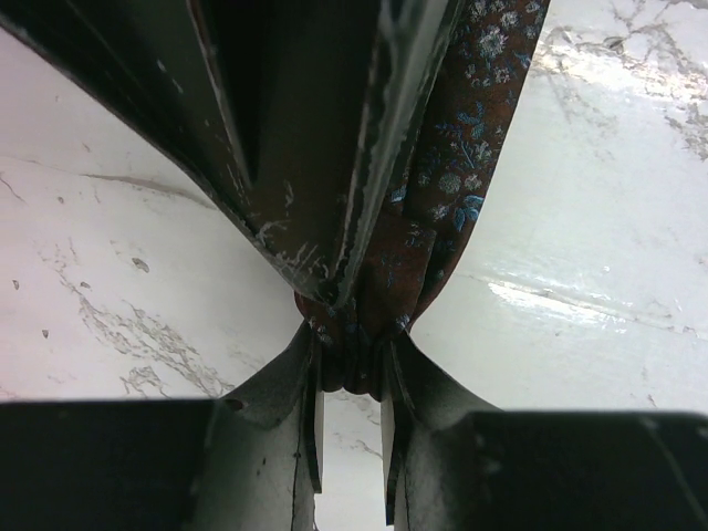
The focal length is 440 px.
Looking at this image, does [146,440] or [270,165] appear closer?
[146,440]

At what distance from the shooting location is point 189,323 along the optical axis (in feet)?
0.552

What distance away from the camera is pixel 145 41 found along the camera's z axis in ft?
0.204

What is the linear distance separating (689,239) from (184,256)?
0.551 ft

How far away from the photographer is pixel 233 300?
162 mm

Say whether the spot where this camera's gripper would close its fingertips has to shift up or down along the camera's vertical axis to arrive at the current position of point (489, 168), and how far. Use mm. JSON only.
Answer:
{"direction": "up", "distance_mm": 47}

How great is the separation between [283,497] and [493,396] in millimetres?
115

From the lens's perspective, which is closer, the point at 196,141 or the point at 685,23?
the point at 196,141

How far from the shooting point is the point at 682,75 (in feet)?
0.390

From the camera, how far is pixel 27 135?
0.508ft

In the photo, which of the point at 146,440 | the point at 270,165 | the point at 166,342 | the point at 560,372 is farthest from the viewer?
the point at 166,342

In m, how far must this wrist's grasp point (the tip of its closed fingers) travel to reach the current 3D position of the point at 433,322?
0.027

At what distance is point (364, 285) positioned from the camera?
12.0 centimetres

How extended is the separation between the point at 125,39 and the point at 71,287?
0.142 meters

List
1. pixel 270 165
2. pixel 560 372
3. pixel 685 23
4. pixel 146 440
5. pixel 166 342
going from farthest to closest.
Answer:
pixel 166 342 → pixel 560 372 → pixel 685 23 → pixel 270 165 → pixel 146 440

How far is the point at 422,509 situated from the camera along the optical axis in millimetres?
61

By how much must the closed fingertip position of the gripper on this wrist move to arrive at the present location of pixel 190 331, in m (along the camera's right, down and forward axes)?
(-0.065, 0.006, 0.020)

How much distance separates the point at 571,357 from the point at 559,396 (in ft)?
0.052

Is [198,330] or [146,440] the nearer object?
[146,440]

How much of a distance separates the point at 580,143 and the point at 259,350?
0.428ft

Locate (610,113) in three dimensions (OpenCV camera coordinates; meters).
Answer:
(0.072, -0.044, 0.124)

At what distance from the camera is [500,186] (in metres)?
0.135

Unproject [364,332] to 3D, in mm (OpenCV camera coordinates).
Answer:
(1, 18, 122)

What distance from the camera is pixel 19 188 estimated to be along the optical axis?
16.2 centimetres

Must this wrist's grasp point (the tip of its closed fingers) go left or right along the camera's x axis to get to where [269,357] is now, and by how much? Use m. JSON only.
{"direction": "left", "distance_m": 0.033}

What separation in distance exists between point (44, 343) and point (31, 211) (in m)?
0.057

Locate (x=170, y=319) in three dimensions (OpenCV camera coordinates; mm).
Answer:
(-74, 20, 169)
